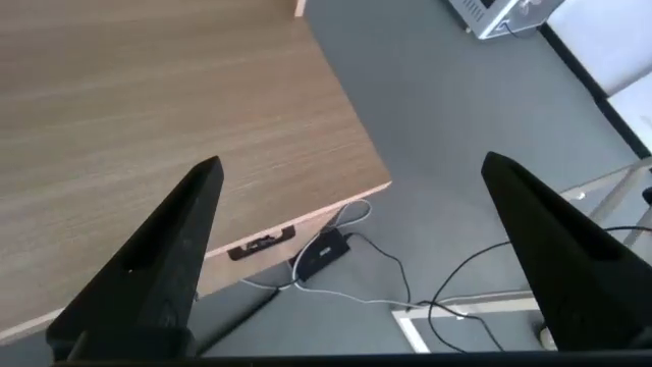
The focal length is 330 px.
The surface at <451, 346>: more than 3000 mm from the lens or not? no
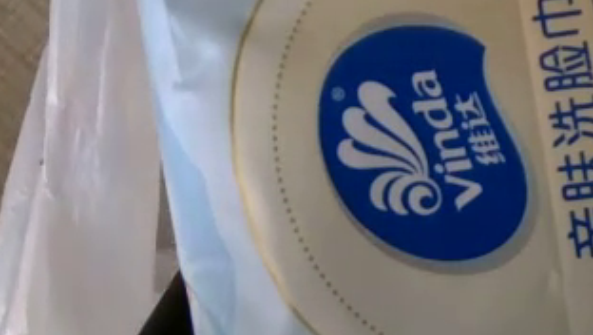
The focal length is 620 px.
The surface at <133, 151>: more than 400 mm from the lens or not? no
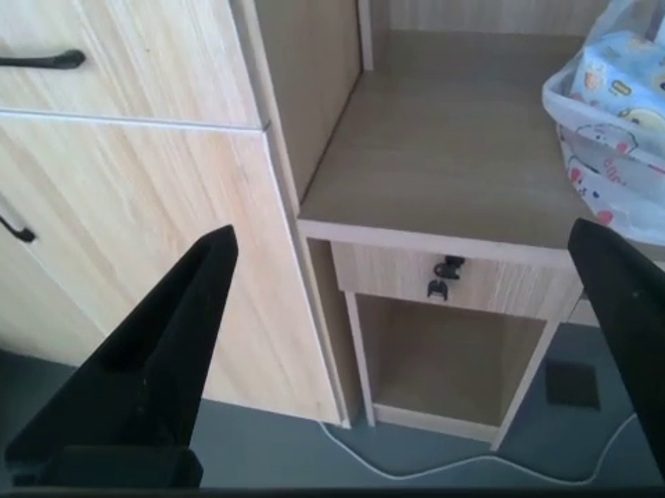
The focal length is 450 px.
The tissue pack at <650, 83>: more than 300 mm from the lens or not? yes
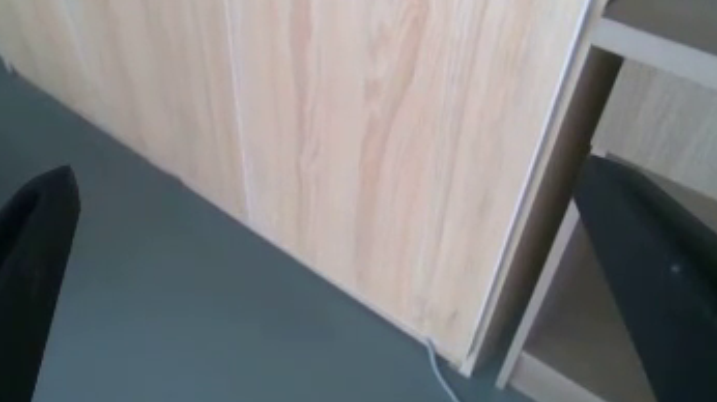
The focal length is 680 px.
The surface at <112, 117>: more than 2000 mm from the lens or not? no
